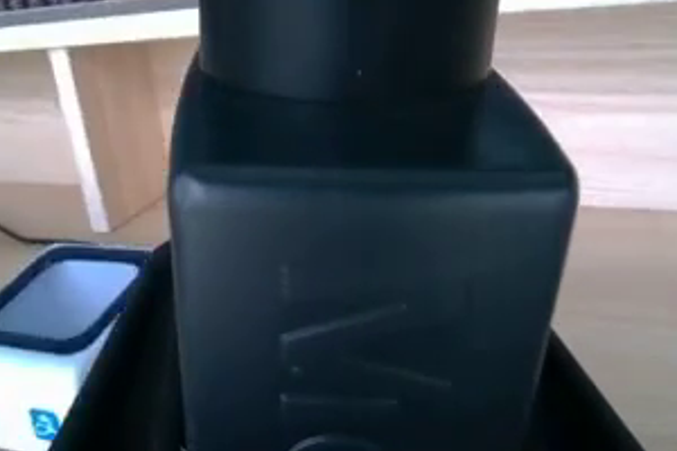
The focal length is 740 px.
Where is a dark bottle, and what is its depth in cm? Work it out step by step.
Pixel: (373, 199)
Edges: (174, 272), (558, 272)
Size in the image = 558 - 174 = 384 px
Actual size ≈ 3.5 cm
Distance = focal length * actual size / size in the image = 740 * 3.5 / 384 = 6.7 cm
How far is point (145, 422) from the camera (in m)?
0.089
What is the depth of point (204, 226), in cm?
6.4
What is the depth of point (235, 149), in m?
0.066
